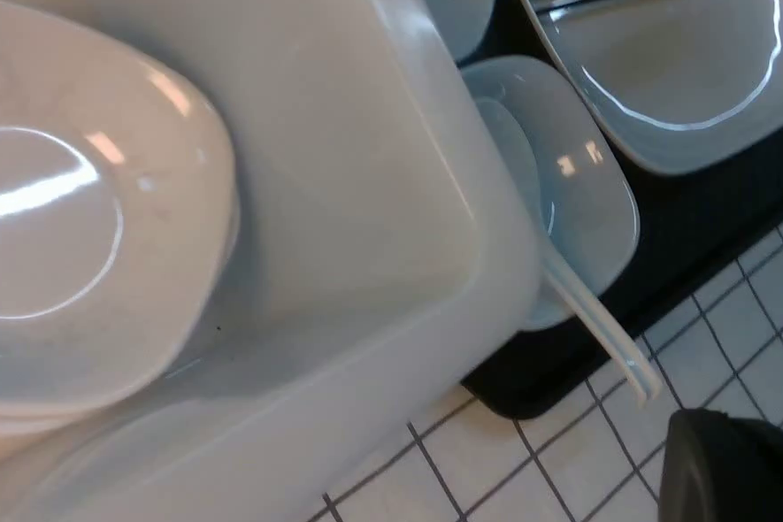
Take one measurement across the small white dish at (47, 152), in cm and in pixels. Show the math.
Real span ≈ 12.4 cm
Edge pixels: (48, 15), (48, 416)
Span in pixels = 416 - 15 = 401 px
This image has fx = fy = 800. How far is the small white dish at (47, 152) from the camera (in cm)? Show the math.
Depth = focal length × real span / span in pixels = 800 × 12.4 / 401 = 24.7 cm
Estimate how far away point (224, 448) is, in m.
0.172
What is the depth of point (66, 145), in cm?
26.3
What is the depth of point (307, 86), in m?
0.250
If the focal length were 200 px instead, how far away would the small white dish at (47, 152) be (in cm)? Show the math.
Depth = focal length × real span / span in pixels = 200 × 12.4 / 401 = 6.2 cm
